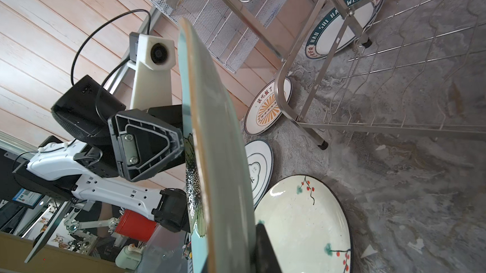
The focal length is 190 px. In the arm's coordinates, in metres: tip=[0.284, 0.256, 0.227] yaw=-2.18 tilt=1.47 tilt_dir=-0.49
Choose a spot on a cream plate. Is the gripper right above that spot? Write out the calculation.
Cream plate: pixel (258, 149)
Where the gripper would land: below the image
Offset right in the image ≈ -0.161 m
Offset up in the image ≈ 0.344 m
Image right, in the arm's axes = (cos(yaw), sin(yaw)) = (cos(-2.18), sin(-2.18)) = (-0.572, -0.820)
Image up, in the arm's axes = (-sin(yaw), cos(yaw)) = (0.820, -0.572)
Move = offset right · image right + offset up · image up = -0.161 · (-0.572, -0.820) + 0.344 · (0.820, -0.572) = (0.374, -0.065) m
New position = tip + move = (0.284, 0.256) + (0.374, -0.065) = (0.658, 0.191) m
Distance to move = √(0.374² + (-0.065)²) = 0.380 m
Lined up (within 0.02 m)? 0.380 ≥ 0.02, so no
